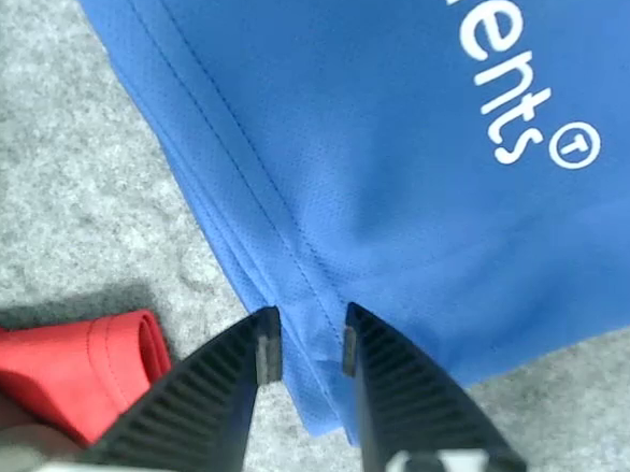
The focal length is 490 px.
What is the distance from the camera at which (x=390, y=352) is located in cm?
11.3

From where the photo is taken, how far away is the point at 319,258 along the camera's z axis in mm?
144

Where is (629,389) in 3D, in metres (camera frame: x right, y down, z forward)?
(0.122, 0.060, 0.194)

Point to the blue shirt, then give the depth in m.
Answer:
(396, 145), 0.136 m

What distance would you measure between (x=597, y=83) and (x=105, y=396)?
159 mm

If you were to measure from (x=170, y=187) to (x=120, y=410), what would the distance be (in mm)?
66

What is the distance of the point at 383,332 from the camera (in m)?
0.12

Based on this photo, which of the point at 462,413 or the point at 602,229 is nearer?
the point at 462,413

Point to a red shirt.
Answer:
[83, 365]

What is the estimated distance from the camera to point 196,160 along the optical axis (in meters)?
0.13

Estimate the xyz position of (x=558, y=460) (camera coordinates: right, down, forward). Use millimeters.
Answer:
(104, 96, 214)

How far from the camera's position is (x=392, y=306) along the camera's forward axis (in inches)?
6.09

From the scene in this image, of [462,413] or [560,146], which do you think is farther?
[560,146]

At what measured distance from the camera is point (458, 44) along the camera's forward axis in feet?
0.42

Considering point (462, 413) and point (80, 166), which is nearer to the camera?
point (462, 413)

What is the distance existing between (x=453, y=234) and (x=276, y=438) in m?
0.10

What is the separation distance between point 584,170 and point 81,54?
0.478ft

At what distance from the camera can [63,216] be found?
14.7 centimetres

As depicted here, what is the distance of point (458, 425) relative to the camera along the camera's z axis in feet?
0.30
